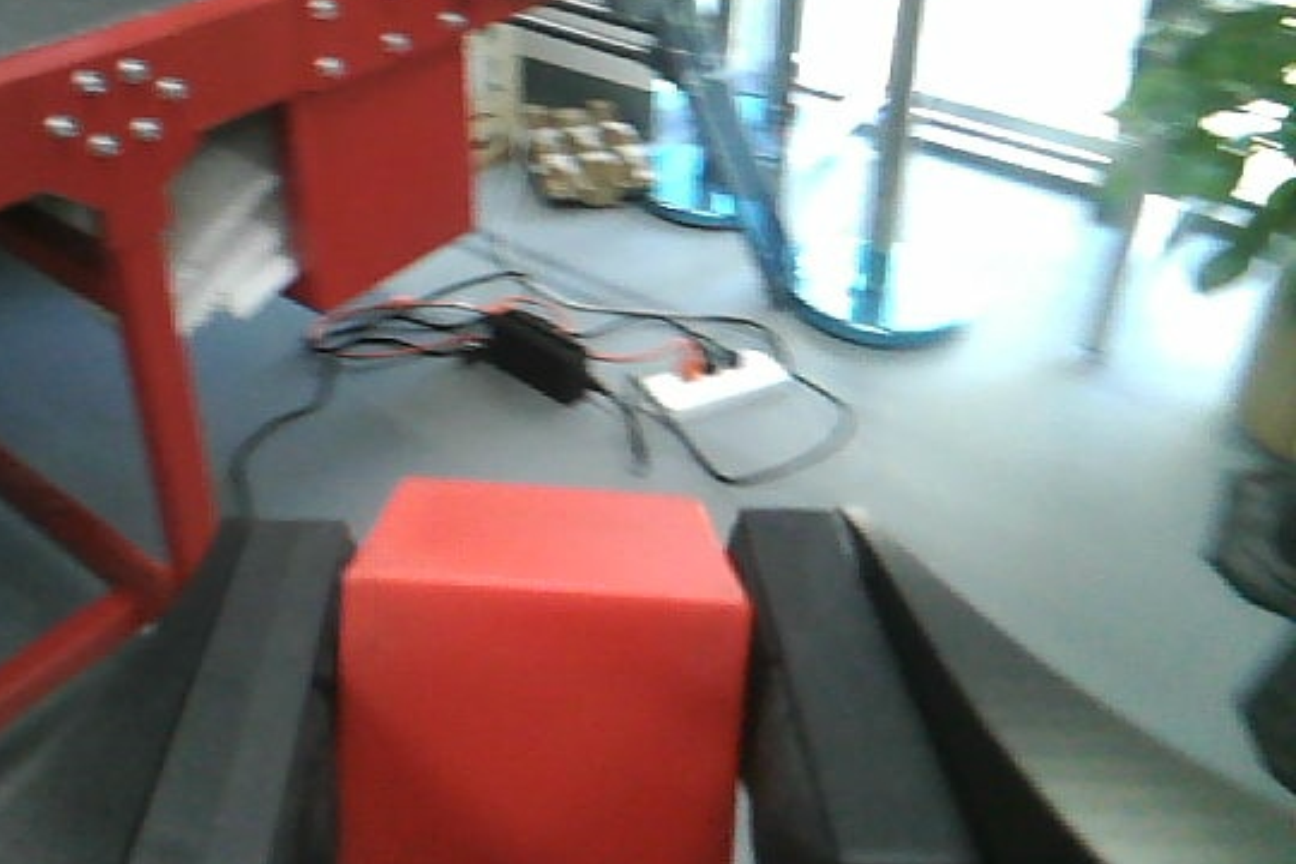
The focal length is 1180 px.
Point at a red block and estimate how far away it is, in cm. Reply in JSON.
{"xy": [546, 639], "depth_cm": 9.5}
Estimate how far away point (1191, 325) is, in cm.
193.2
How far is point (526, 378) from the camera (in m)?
1.799
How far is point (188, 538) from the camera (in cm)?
117.0
